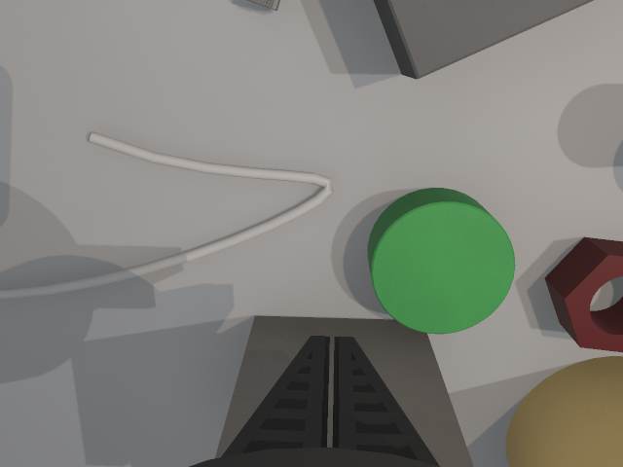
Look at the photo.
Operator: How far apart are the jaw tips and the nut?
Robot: 114 mm
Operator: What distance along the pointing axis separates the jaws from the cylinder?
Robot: 65 mm
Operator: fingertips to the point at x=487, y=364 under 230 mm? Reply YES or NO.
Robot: YES
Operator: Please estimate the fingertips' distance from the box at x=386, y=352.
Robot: 71 mm
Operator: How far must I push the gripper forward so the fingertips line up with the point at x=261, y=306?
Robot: 85 mm
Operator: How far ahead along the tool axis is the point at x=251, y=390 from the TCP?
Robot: 30 mm
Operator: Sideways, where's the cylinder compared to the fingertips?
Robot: Right 38 mm
